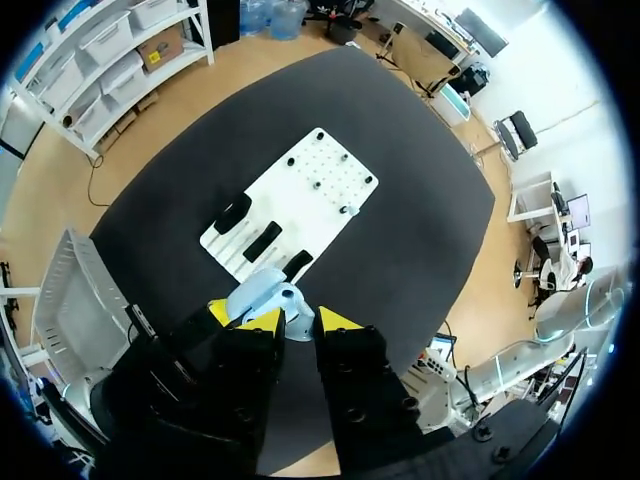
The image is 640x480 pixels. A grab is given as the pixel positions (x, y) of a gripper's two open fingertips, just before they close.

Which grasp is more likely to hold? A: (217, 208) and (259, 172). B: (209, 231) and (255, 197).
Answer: B

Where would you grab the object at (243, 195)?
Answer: [[223, 205], [244, 227]]

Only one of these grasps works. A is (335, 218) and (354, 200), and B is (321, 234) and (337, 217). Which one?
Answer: A

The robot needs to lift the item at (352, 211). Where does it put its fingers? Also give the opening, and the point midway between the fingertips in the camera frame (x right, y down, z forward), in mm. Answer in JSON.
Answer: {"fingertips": [[341, 222], [355, 203]], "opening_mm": 43, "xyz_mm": [68, -35, 347]}

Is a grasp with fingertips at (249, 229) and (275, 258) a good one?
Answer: Yes

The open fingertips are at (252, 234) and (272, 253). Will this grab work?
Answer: Yes

